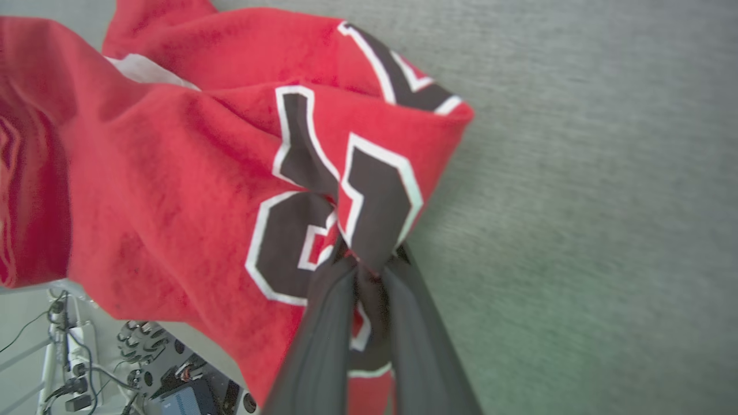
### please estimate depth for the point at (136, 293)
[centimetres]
13.2 cm.

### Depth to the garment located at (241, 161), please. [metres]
0.115 m.

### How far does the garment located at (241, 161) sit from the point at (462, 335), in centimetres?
10.9 cm.

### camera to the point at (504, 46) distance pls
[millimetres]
94 mm.

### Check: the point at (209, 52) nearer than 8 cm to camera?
No.

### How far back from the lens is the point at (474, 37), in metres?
0.097 m.

